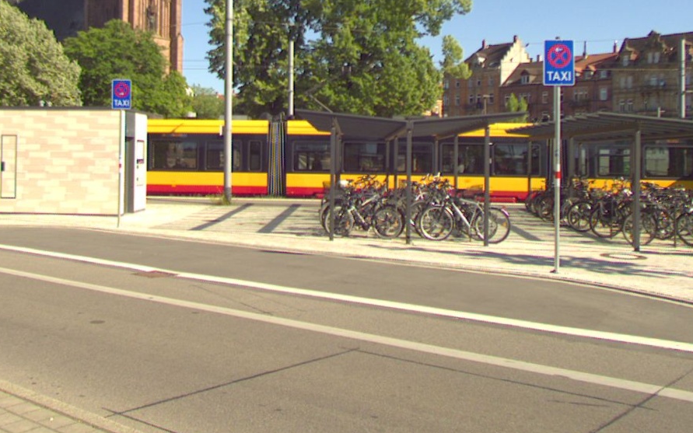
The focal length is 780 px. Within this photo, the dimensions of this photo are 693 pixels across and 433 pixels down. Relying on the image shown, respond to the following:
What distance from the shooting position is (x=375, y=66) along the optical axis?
6618 cm

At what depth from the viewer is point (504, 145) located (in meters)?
31.5

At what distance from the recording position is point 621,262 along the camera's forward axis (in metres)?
13.9

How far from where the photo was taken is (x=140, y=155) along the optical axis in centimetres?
2227

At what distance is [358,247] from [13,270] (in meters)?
6.43

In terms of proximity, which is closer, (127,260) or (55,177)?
(127,260)

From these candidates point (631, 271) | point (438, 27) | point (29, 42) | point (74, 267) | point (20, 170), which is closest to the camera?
point (74, 267)

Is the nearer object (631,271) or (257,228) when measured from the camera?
(631,271)

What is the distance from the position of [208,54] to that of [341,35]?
35.5 feet

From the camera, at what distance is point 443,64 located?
63.9 meters

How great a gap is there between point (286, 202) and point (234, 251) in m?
14.3

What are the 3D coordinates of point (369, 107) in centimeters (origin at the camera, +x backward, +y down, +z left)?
(-5594, -767, -159)

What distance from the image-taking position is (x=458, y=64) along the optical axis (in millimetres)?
62474

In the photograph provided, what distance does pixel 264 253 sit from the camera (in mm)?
13212

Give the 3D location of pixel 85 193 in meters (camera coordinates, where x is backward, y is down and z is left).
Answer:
(-20.02, -0.56, 6.92)

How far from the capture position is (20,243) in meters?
14.3

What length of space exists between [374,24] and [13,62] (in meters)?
32.5

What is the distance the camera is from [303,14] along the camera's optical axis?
65.0 meters

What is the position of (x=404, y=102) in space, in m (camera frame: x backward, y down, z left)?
(-56.64, -8.10, -4.11)

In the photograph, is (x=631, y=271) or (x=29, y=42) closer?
(x=631, y=271)

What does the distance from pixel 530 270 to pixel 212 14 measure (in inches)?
1962

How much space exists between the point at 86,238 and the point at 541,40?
9605mm

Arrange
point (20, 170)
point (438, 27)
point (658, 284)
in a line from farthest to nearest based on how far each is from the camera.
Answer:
point (438, 27)
point (20, 170)
point (658, 284)
